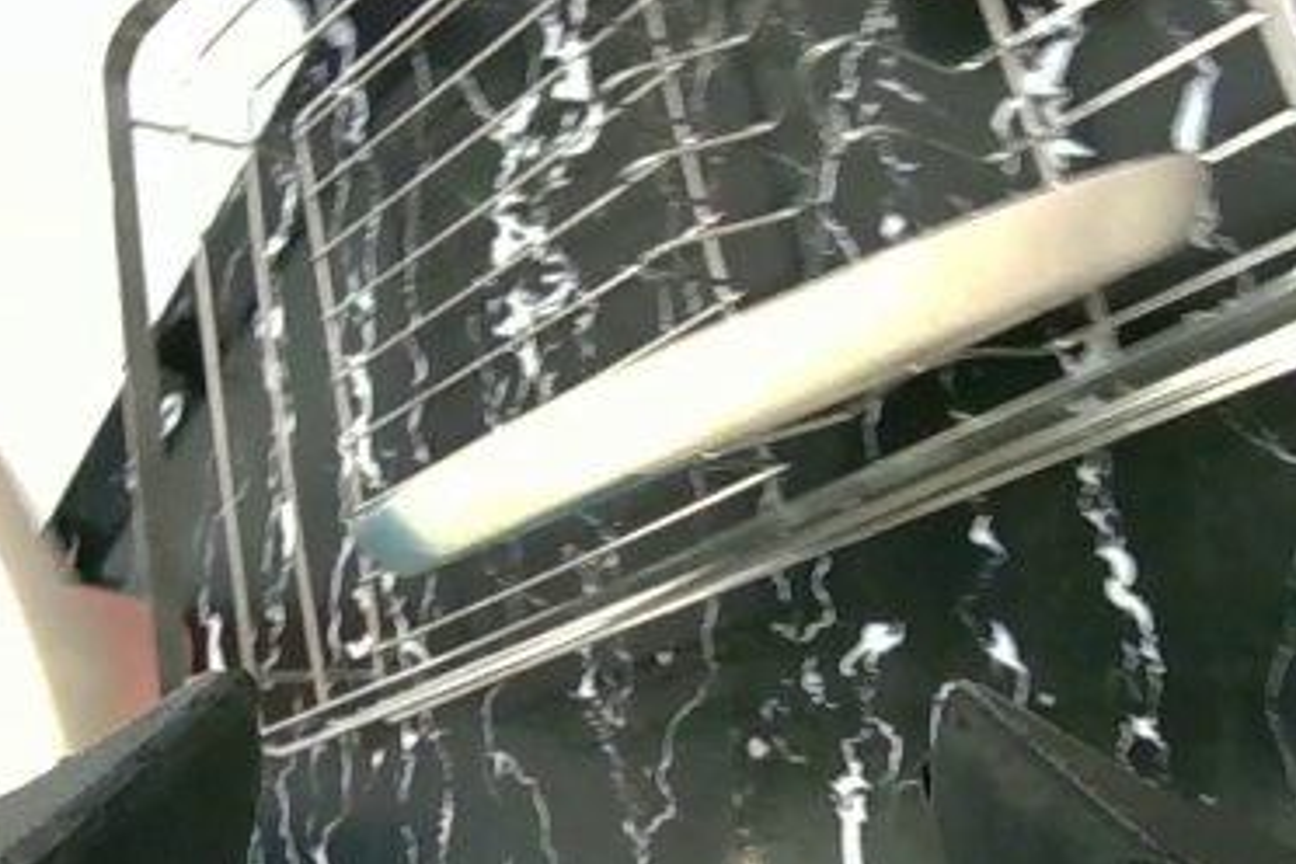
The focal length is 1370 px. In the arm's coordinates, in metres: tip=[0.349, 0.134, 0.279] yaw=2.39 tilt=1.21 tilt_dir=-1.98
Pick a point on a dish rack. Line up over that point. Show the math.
Dish rack: pixel (600, 106)
Going straight down, the gripper lands at: (1284, 761)
Gap right in the picture ~ -0.216 m
Gap up in the picture ~ 0.254 m
Picture right, in the arm's axes = (cos(yaw), sin(yaw)) = (cos(2.39), sin(2.39)) = (-0.731, 0.683)
Picture up, in the arm's axes = (-sin(yaw), cos(yaw)) = (-0.683, -0.731)
Move = gap right * picture right + gap up * picture up = -0.216 * (-0.731, 0.683) + 0.254 * (-0.683, -0.731) = (-0.016, -0.333) m
New position = tip + move = (0.349, 0.134) + (-0.016, -0.333) = (0.333, -0.199) m
Distance to move = sqrt((-0.016)**2 + (-0.333)**2) = 0.333 m
Lined up before the move (within 0.02 m)? 0.333 >= 0.02, so no
